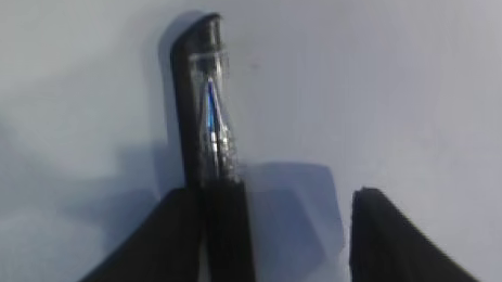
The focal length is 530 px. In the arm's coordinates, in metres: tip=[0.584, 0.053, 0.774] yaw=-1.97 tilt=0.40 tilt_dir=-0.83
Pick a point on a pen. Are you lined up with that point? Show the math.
Pen: pixel (216, 171)
Going straight down, the gripper lands at: (272, 224)
Gap right in the image ≈ -0.013 m
Gap up in the image ≈ 0.014 m
Image right, in the arm's axes = (cos(yaw), sin(yaw)) = (cos(-1.97), sin(-1.97)) = (-0.389, -0.921)
Image up, in the arm's axes = (-sin(yaw), cos(yaw)) = (0.921, -0.389)
Move = gap right · image right + gap up · image up = -0.013 · (-0.389, -0.921) + 0.014 · (0.921, -0.389) = (0.018, 0.007) m
Goal = tip + move = (0.584, 0.053) + (0.018, 0.007) = (0.602, 0.060) m
Distance to move = √(0.018² + 0.007²) = 0.019 m
Lined up (within 0.02 m)? 0.019 < 0.02, so yes
